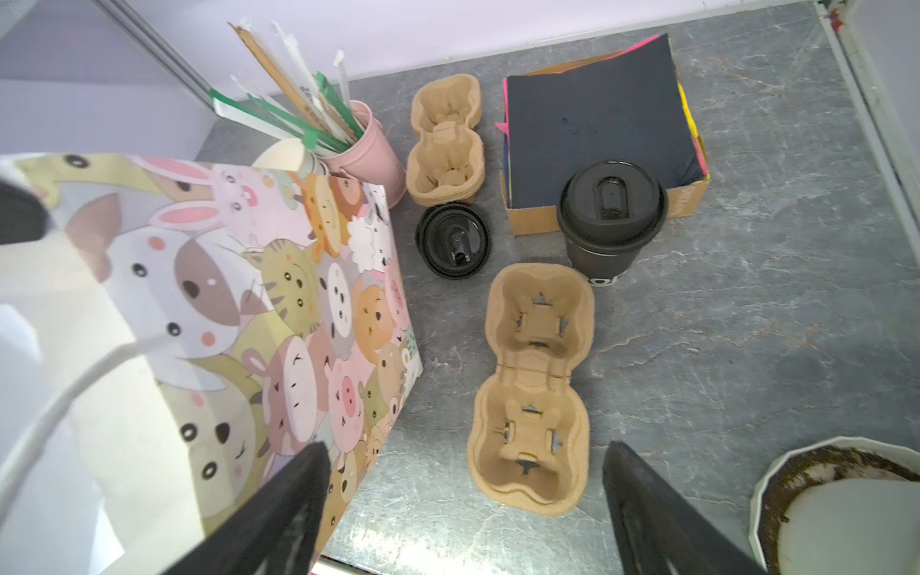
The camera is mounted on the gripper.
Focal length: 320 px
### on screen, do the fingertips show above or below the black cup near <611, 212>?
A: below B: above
A

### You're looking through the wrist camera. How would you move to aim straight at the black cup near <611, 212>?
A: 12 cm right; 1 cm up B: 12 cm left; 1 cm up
A

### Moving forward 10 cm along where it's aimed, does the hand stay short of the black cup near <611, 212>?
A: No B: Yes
B

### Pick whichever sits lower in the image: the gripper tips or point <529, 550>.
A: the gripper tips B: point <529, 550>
B

